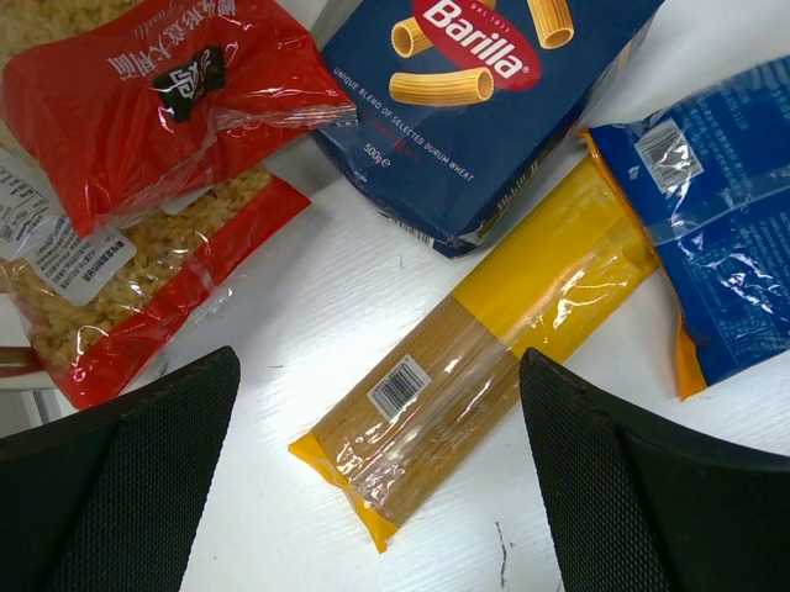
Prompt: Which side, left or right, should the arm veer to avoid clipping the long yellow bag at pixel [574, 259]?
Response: Left

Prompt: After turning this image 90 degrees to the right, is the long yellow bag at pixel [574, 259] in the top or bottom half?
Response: Bottom

